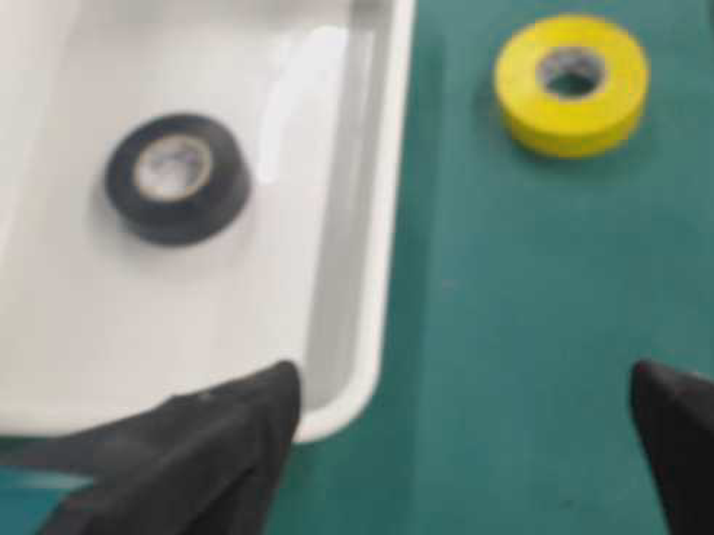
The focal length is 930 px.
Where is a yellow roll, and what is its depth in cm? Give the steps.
Pixel: (583, 119)
Edge pixels: (496, 86), (647, 86)
Size in the image = 647 - 496 = 151 px
Real size: about 7.4 cm
Depth = focal length * real size / size in the image = 930 * 7.4 / 151 = 45.6 cm
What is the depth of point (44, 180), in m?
0.473
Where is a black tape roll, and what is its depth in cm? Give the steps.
Pixel: (176, 173)
Edge pixels: (118, 209), (239, 149)
Size in the image = sqrt((239 - 118)^2 + (209 - 149)^2) = 135 px
Real size: about 6.4 cm
Depth = focal length * real size / size in the image = 930 * 6.4 / 135 = 44.1 cm
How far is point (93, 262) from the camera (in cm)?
45.0
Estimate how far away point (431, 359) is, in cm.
41.8
